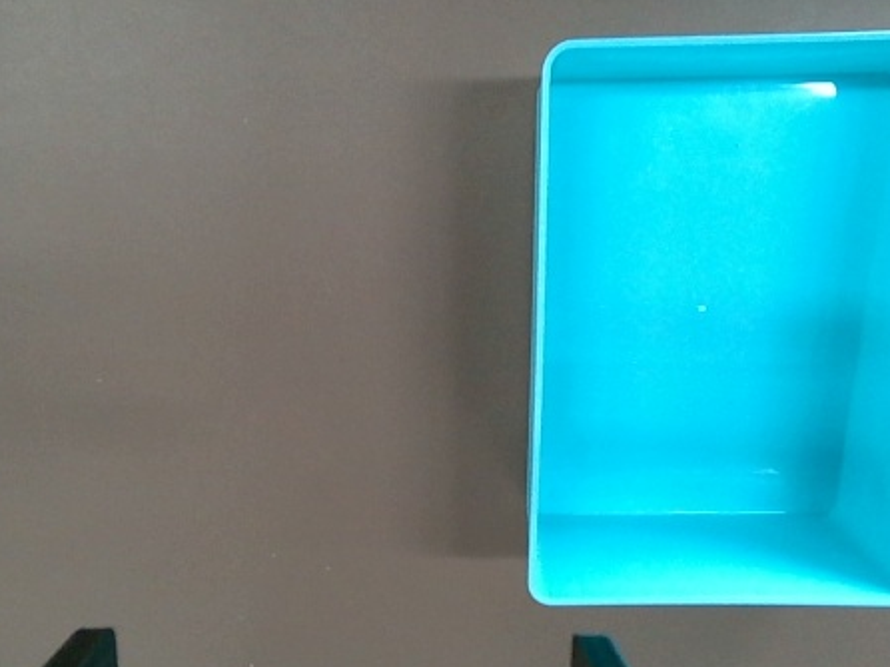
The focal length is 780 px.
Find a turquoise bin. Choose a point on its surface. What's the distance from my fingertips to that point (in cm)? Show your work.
Where the fingertips would meet: at (351, 652), depth ≈ 16.4 cm
Turquoise bin: at (771, 216), depth ≈ 49.3 cm
Forward = object depth − fingertip depth = 49.3 − 16.4 = 32.9 cm
Right of the fingertips ≈ 24.8 cm
Down from the fingertips ≈ -15.9 cm
Distance = √(forward² + right² + down²) = √(32.9² + 24.8² + (-15.9)²) = 44.2 cm
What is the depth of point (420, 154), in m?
0.496
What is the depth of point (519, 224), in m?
0.505
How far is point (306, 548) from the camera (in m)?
0.579
